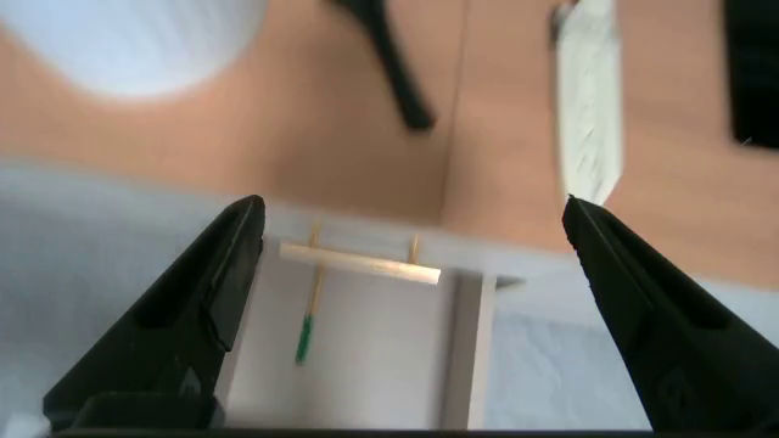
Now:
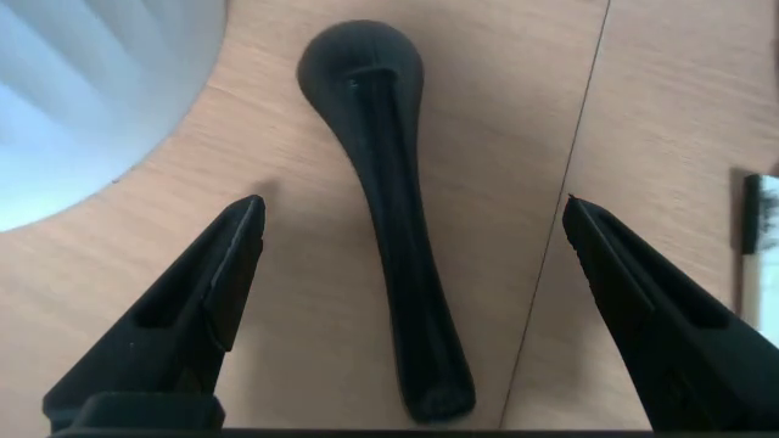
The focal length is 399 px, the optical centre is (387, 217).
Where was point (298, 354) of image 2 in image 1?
[350, 134]
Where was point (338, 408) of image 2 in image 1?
[375, 152]
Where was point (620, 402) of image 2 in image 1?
[503, 130]
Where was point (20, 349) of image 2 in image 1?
[214, 153]
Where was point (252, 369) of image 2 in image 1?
[329, 143]
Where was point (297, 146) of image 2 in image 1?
[322, 43]
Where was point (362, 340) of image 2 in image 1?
[379, 123]
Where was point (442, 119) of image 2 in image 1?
[396, 19]
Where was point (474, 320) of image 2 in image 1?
[430, 108]
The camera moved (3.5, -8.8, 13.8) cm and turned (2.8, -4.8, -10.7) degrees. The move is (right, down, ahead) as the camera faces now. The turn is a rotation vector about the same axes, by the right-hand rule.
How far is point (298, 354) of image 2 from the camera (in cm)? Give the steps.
Same point in image 1: (350, 134)
Lens distortion: small
Without the rotation = (350, 134) rotated by (-2.8, 4.8, 10.7) degrees = (398, 152)
Disparity in y = 152 − 354 = -202 px
Pixels from centre = 152 − 217 = -65 px
Depth = (focal length × move down − pixels from centre × move ahead) ÷ disparity = (399 × (-8.8) − (-65) × 13.8) ÷ (-202) = (-3511.2 − (-897)) ÷ (-202) = -2614.2 ÷ (-202) = 12.9 cm
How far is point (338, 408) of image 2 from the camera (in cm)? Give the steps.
Same point in image 1: (375, 152)
Lens distortion: small
Without the rotation = (375, 152) rotated by (-2.8, 4.8, 10.7) degrees = (419, 174)
Disparity in y = 174 − 408 = -234 px
Pixels from centre = 174 − 217 = -43 px
Depth = (focal length × move down − pixels from centre × move ahead) ÷ disparity = (399 × (-8.8) − (-43) × 13.8) ÷ (-234) = (-3511.2 − (-593.4)) ÷ (-234) = -2917.8 ÷ (-234) = 12.5 cm
